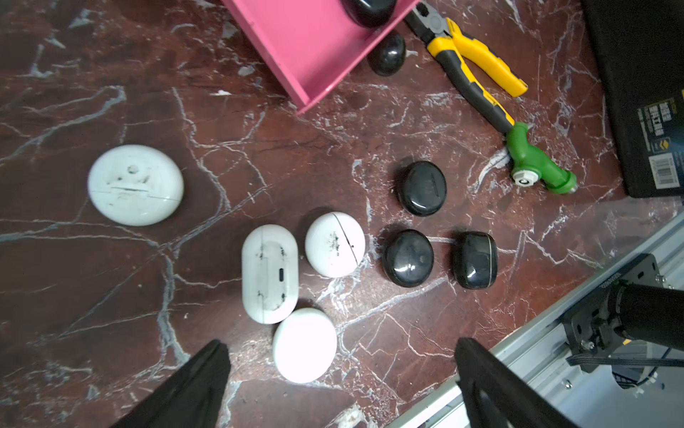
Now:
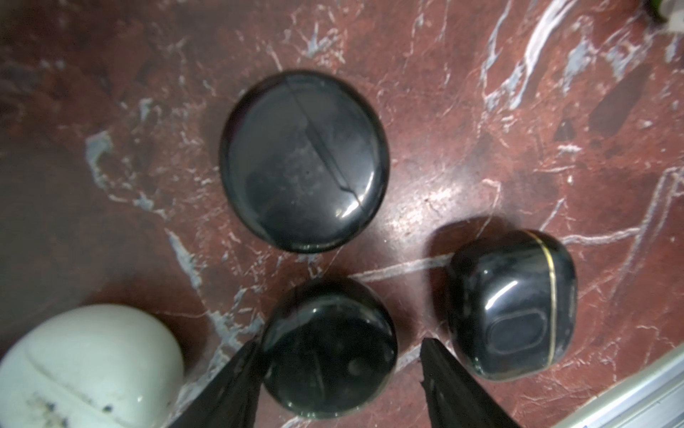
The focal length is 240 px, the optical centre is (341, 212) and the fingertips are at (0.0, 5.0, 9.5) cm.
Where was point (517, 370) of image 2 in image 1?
[479, 283]
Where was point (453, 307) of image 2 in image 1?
[457, 258]
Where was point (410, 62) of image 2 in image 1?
[447, 169]
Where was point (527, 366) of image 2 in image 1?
[482, 281]
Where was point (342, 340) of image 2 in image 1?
[420, 248]
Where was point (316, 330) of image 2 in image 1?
[412, 240]
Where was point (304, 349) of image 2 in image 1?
[407, 246]
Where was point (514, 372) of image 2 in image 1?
[477, 287]
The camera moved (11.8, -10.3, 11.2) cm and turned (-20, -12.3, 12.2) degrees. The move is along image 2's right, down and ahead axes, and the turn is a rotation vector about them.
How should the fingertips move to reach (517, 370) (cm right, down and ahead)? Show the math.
Match in image 1: (479, 283)
Lens distortion: small
Without the rotation = (479, 283) rotated by (20, 12.3, -12.2) degrees = (559, 161)
Shift in y = 161 - 370 = -209 px
Pixels from centre = 161 - 212 = -51 px
Depth = (focal length * move down - pixels from centre * move ahead) / shift = (240 * (-10.3) - (-51) * 11.2) / (-209) = (-2472 - (-571.2)) / (-209) = -1900.8 / (-209) = 9.1 cm
Right of the camera ≈ 6.7 cm
Down from the camera ≈ 5.6 cm
From the fingertips = (right, down, depth) - fingertips = (6.7, 5.6, 9.1) - (0.0, 5.0, 9.5) = (6.7, 0.6, -0.4) cm
Between the fingers? no
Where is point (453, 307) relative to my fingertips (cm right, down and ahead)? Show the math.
Match in image 1: (457, 258)
Lens distortion: small
Without the rotation = (457, 258) rotated by (20, 12.3, -12.2) degrees = (530, 138)
Shift in y = 138 - 307 = -169 px
Pixels from centre = 138 - 212 = -74 px
Depth = (focal length * move down - pixels from centre * move ahead) / shift = (240 * (-10.3) - (-74) * 11.2) / (-169) = (-2472 - (-828.8)) / (-169) = -1643.2 / (-169) = 9.7 cm
Right of the camera ≈ 4.5 cm
Down from the camera ≈ 3.6 cm
From the fingertips = (right, down, depth) - fingertips = (4.5, 3.6, 9.7) - (0.0, 5.0, 9.5) = (4.5, -1.4, 0.2) cm
Between the fingers? maybe
